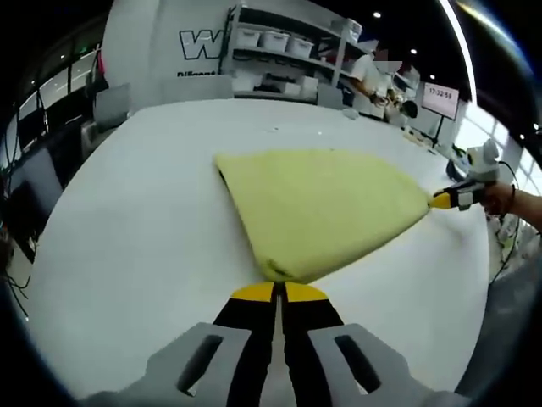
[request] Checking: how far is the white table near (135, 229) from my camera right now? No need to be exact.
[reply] 14 cm
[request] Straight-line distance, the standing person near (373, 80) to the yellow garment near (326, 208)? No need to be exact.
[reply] 162 cm
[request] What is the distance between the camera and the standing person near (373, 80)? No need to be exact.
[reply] 112 cm
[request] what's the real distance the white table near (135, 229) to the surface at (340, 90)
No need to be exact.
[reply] 281 cm
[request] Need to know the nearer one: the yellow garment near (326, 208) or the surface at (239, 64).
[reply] the yellow garment near (326, 208)
